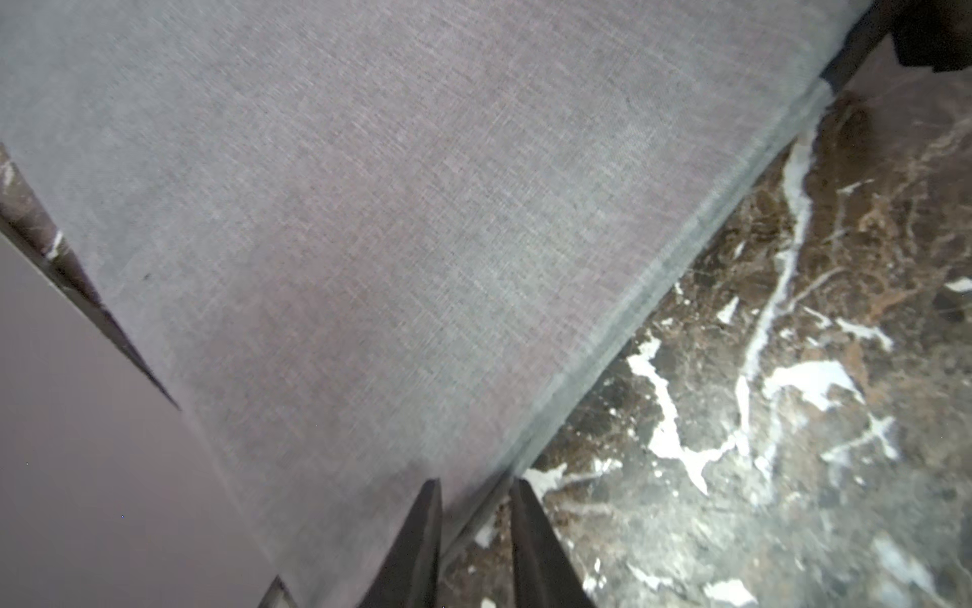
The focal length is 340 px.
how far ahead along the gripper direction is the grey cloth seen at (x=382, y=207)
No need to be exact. 2 in
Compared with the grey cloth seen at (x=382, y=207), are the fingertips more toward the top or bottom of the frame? bottom
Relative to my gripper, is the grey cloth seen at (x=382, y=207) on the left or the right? left
